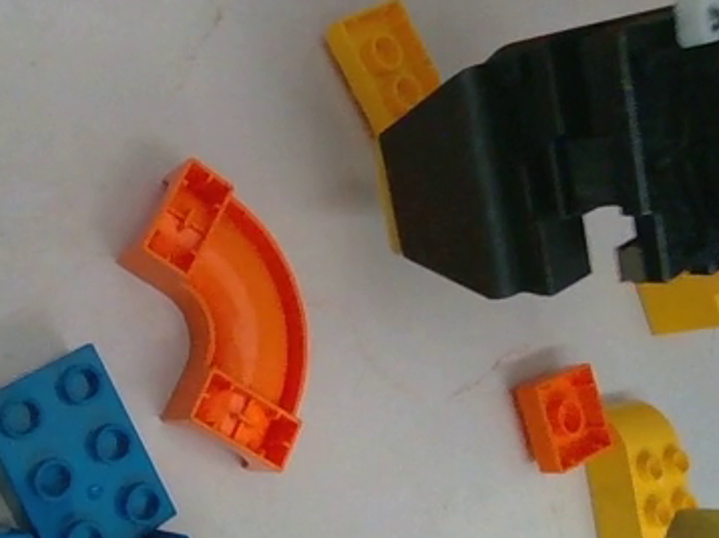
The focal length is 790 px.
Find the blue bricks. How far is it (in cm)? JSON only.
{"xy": [73, 452], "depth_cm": 18.6}
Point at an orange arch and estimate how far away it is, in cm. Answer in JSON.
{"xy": [233, 318], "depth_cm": 22.4}
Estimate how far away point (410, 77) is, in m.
0.28
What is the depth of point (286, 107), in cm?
26.1
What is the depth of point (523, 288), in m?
0.20
